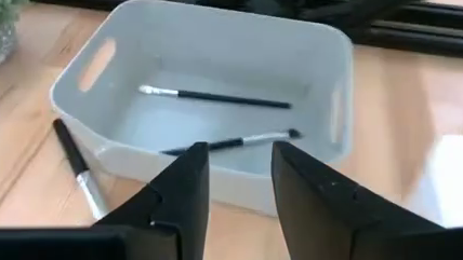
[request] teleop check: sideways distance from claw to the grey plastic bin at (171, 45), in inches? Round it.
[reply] Looks like 2 in to the left.
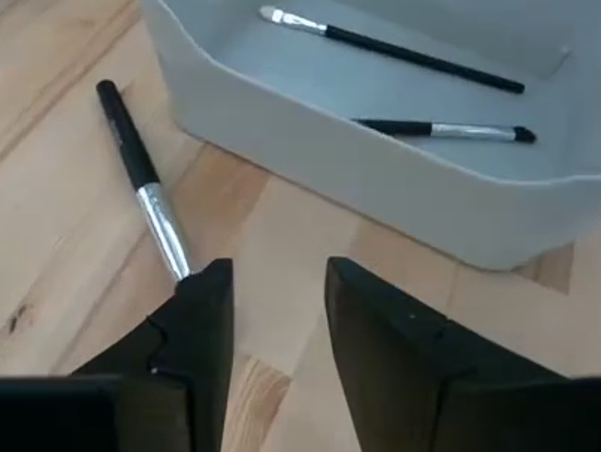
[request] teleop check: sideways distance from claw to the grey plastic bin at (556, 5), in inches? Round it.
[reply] Looks like 5 in to the right.
